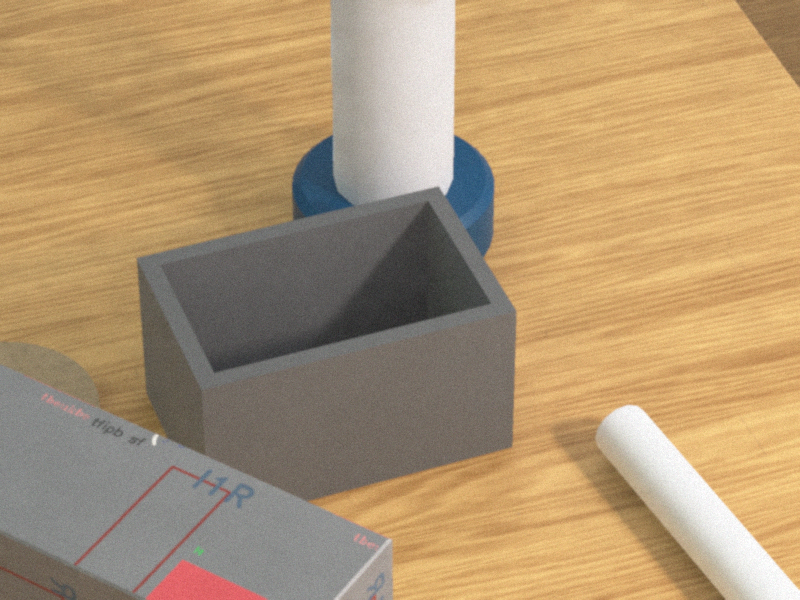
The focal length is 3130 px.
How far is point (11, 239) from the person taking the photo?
4.814 feet

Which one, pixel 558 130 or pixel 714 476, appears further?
pixel 558 130

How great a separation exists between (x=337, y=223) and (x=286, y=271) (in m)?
0.031

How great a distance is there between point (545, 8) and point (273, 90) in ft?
0.506

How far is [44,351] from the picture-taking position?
140.1 cm

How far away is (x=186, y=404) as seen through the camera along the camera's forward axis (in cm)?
130.7

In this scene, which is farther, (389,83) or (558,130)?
(558,130)

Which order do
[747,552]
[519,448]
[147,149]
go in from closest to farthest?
1. [747,552]
2. [519,448]
3. [147,149]

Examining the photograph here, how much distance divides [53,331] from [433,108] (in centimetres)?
20.0

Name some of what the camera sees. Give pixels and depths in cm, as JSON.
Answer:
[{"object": "bin", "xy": [342, 387], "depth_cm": 129.9}]

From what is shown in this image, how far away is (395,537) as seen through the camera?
1317 millimetres

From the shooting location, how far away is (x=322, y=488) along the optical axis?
4.370 ft

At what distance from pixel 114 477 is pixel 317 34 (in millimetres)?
690

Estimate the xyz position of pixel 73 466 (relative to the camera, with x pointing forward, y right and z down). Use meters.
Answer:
(0.933, -0.097, 0.050)

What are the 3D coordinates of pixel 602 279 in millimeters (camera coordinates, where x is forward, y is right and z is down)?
(1445, 93, -9)

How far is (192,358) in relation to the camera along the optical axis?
4.219ft

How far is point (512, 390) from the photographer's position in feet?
4.386

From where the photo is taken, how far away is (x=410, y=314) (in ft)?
4.603
